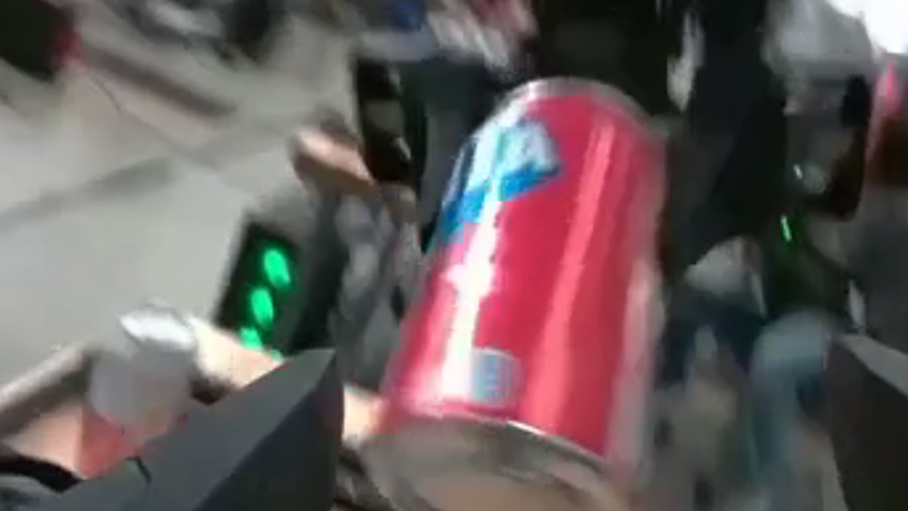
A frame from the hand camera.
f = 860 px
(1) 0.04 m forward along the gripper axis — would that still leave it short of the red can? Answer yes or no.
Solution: yes
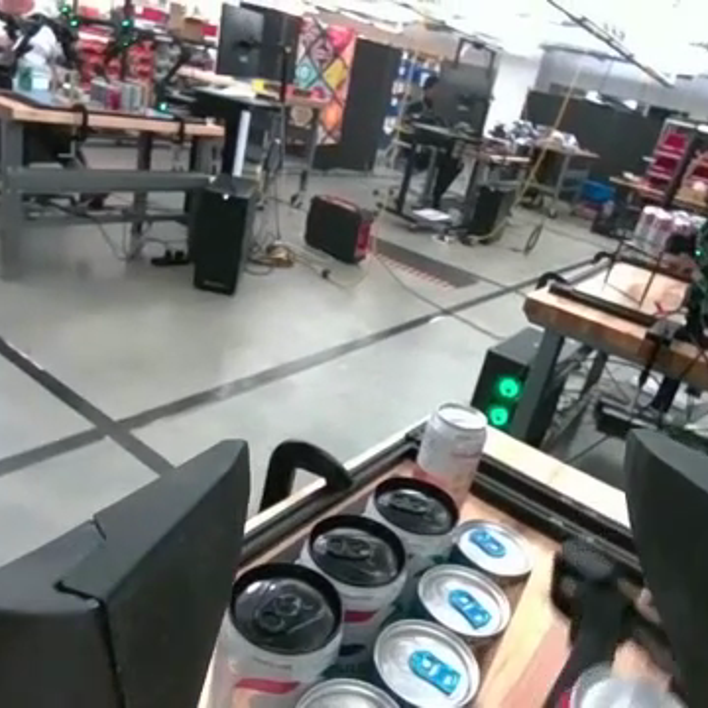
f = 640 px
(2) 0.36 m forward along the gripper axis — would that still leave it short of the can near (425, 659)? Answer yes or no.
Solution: no
